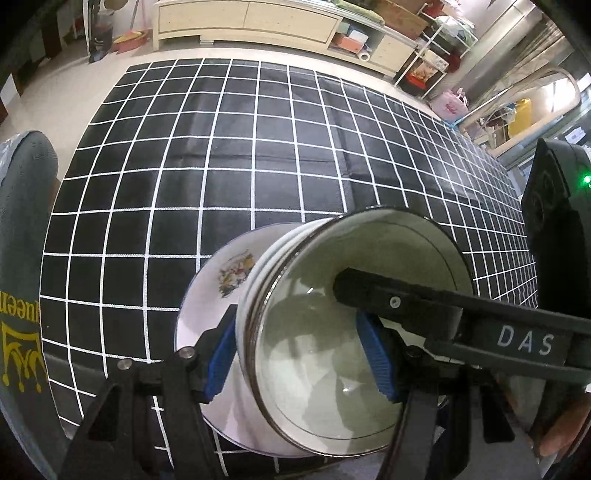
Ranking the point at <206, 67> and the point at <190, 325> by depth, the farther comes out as the point at <206, 67>.
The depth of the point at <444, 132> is 16.1 inches.
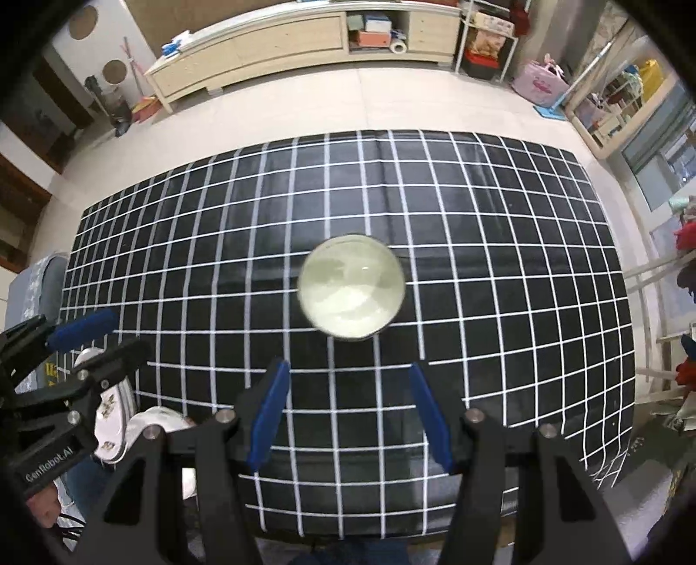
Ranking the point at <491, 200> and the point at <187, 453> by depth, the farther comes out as the point at <491, 200>.
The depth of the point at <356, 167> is 14.4 inches.
